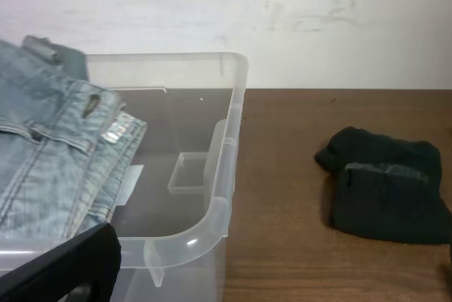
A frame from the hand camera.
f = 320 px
**How far in the gripper's pointing direction does the dark garment @ (357, 146) lie beyond the fingertips? Give it in mm.**
271

**Which way is the dark garment @ (357, 146), left or right of the gripper jaws?**
right

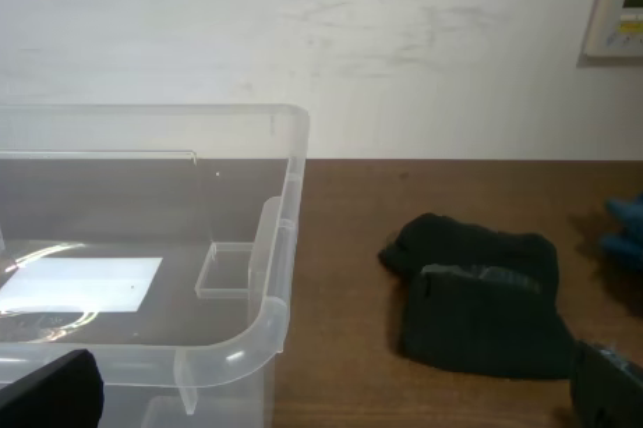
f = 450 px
**How far in the gripper's pointing direction does the black garment @ (481, 328) lie beyond the fingertips? Give it in mm.**
174

**Which way is the black garment @ (481, 328), left or right of the gripper jaws?**
right

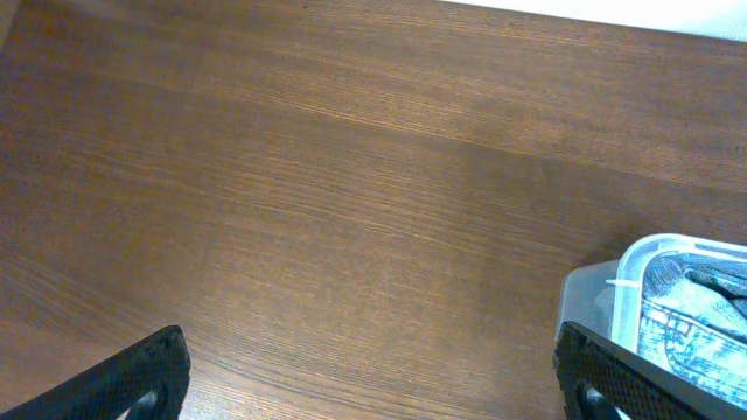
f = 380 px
**How far in the gripper's pointing direction does the jeans @ (693, 321) lie beyond the fingertips? Give it in mm.**
99

**Which way is the jeans @ (693, 321), left or right of the gripper jaws?**
right

